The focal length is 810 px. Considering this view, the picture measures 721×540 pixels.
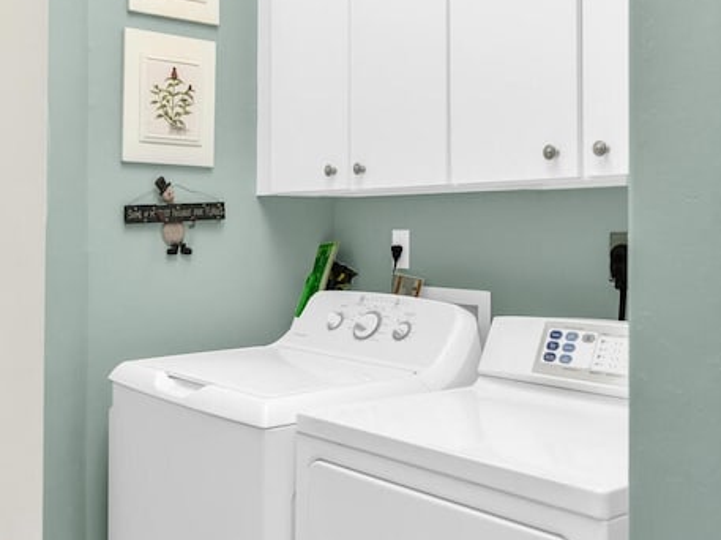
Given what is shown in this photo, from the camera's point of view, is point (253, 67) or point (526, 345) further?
point (253, 67)

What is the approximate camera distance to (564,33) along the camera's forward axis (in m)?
1.67

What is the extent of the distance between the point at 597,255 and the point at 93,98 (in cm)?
141

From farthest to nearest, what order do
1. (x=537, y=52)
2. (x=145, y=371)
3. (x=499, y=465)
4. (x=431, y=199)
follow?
(x=431, y=199) > (x=145, y=371) > (x=537, y=52) > (x=499, y=465)

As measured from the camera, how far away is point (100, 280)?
2.24m

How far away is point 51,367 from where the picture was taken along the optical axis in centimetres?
216

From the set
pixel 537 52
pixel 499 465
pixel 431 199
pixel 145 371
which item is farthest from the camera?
pixel 431 199

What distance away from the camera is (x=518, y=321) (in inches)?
76.3

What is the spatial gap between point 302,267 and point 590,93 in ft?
4.23

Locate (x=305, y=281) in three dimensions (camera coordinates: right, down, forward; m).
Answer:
(-0.19, 0.04, 2.70)

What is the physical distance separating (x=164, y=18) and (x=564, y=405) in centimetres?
155

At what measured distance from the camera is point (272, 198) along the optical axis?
257 cm

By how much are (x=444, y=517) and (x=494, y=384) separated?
648 mm

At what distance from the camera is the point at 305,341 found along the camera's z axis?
2.36 meters

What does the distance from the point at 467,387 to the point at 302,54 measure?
3.51 feet

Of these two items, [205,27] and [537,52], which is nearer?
[537,52]

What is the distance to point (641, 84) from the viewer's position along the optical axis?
834 millimetres

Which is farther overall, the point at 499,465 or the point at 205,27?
the point at 205,27

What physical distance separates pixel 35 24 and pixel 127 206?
5.38ft

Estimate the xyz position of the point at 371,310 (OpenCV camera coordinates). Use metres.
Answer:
(0.03, 0.11, 2.23)

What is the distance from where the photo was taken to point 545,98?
5.61 ft

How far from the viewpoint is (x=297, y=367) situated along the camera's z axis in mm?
2104

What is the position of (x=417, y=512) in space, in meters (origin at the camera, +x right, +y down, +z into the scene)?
(0.09, 0.39, 1.34)
